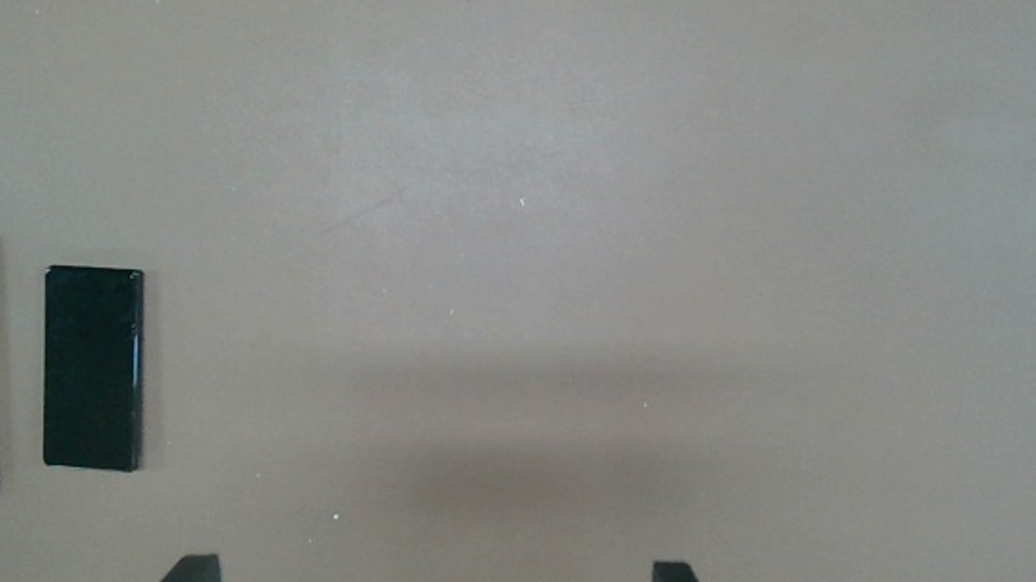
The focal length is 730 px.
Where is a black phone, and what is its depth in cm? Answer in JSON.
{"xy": [93, 304], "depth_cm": 55.2}
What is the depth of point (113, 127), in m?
0.547
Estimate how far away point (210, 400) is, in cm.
56.7
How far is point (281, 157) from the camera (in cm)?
54.8
